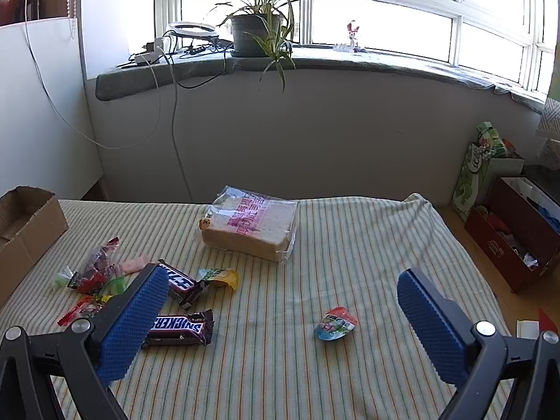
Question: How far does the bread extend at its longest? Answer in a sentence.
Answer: From one end to the other, the bread is roughly 11.0 cm.

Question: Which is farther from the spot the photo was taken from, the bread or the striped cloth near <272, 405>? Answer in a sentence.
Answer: Of the bread and the striped cloth near <272, 405>, the more distant from the viewpoint is the bread.

